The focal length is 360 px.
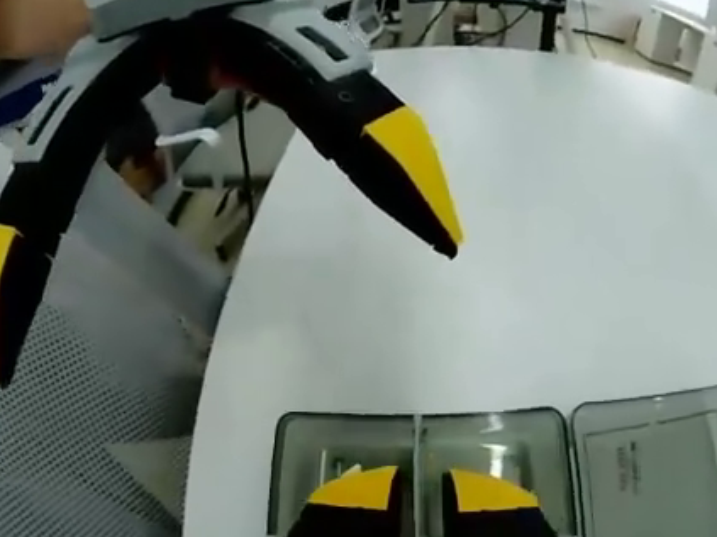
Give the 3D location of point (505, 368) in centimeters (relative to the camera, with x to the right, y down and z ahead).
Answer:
(7.7, 5.2, 17.2)

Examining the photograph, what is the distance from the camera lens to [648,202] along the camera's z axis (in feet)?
0.76

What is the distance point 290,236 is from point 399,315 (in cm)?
11.2

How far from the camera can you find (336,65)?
11.0 centimetres

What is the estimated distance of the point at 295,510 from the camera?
0.12 metres

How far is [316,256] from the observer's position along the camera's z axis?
0.25 metres

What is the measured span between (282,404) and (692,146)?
51.6 centimetres

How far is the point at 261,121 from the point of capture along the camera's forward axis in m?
1.28

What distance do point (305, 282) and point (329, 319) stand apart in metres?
0.04

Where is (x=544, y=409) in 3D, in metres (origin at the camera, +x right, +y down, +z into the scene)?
(0.069, 0.052, 0.114)

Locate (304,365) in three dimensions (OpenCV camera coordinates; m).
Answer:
(-0.032, 0.054, 0.199)

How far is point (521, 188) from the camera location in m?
0.26

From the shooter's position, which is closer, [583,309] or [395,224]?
[583,309]

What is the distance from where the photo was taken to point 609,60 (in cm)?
248.2

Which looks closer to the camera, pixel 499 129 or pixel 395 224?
pixel 395 224

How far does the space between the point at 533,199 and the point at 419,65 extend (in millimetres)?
344

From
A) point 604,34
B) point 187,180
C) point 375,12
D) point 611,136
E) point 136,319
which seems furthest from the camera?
point 604,34

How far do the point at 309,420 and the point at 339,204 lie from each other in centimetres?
18.8

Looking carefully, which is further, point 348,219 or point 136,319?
point 348,219

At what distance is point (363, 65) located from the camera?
0.12 metres

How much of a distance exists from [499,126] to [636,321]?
0.792 ft

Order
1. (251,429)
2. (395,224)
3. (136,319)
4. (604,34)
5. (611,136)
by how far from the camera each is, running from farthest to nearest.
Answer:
1. (604,34)
2. (611,136)
3. (395,224)
4. (136,319)
5. (251,429)

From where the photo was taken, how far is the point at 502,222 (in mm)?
240
